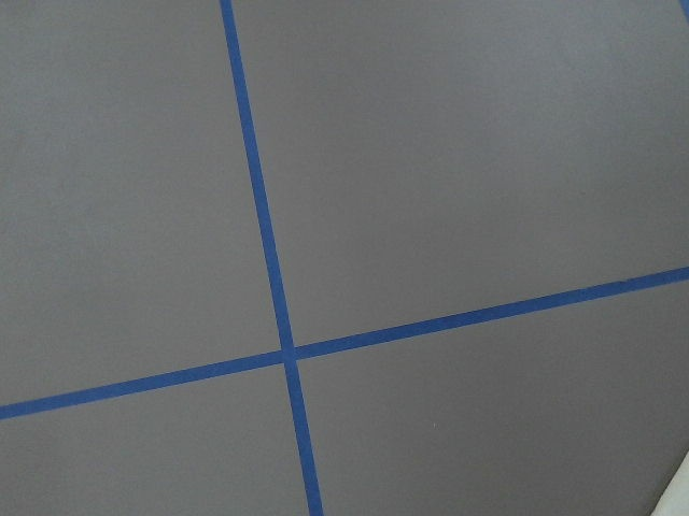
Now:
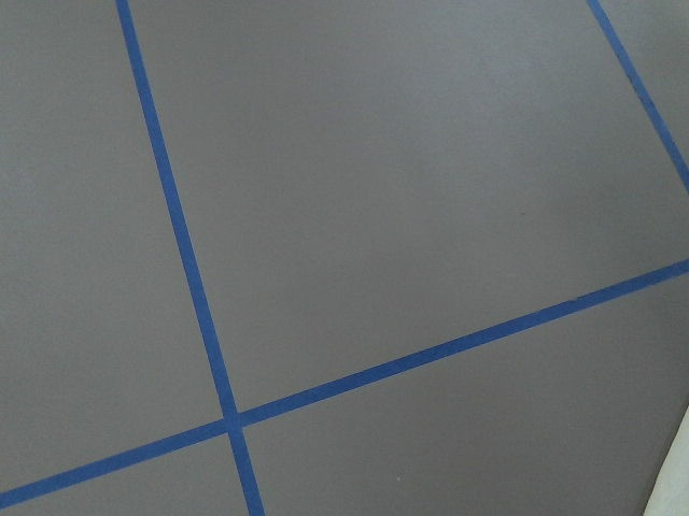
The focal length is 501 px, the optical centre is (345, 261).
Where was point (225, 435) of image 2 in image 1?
[281, 365]
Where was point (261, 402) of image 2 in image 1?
[315, 340]
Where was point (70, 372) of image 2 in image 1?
[149, 293]
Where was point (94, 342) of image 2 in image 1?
[172, 269]
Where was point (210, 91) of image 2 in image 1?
[294, 48]
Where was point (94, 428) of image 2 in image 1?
[166, 344]
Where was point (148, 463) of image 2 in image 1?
[211, 381]
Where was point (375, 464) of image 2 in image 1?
[414, 408]
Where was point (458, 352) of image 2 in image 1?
[503, 316]
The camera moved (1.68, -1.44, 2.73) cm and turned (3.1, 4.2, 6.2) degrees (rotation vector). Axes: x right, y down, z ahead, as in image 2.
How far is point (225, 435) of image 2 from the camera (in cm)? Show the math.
In image 1: (281, 365)
Lens distortion: small
Corrected for the turn = (281, 365) rotated by (-3.1, -4.2, -6.2) degrees = (256, 403)
Shift in y = 403 − 435 = -32 px
Pixels from centre = 403 − 261 = 142 px
Depth = (focal length × move down − pixels from centre × move ahead) ÷ shift = (501 × (-1.44) − 142 × 2.73) ÷ (-32) = (-721.44 − 387.66) ÷ (-32) = -1109.1 ÷ (-32) = 34.7 cm
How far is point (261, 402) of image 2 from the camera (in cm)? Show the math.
In image 1: (315, 340)
Lens distortion: small
Corrected for the turn = (315, 340) rotated by (-3.1, -4.2, -6.2) degrees = (288, 373)
Shift in y = 373 − 402 = -29 px
Pixels from centre = 373 − 261 = 112 px
Depth = (focal length × move down − pixels from centre × move ahead) ÷ shift = (501 × (-1.44) − 112 × 2.73) ÷ (-29) = (-721.44 − 305.76) ÷ (-29) = -1027.2 ÷ (-29) = 35.4 cm
